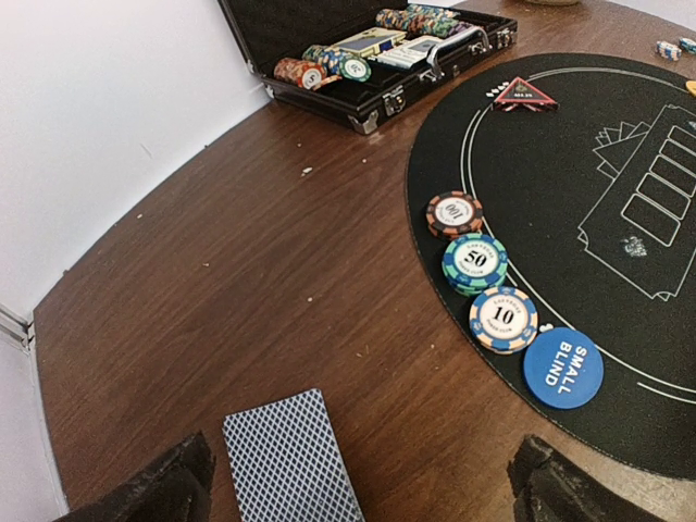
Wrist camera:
(1) what is distance of the surface at [393, 38] to the camera
Measure in mm.
Solution: 426
(2) How far are the surface at [263, 295] and the surface at [393, 38] from each other? Measure in mm.
Solution: 389
(3) the surface at [483, 395] or the surface at [129, 114] nearer to camera
Solution: surface at [483, 395]
(4) Say the depth of the surface at [79, 482]. Measure in mm.
Solution: 205
(5) Who's farther from the camera here, the surface at [263, 295] or the surface at [260, 374]?
Solution: surface at [263, 295]
(6) Please report the distance between the lens and the surface at [340, 46]. Measure in mm.
Solution: 433
(7) Tell me how far it is between the surface at [129, 114] and the surface at [260, 374]. Measure in mm.
Solution: 356
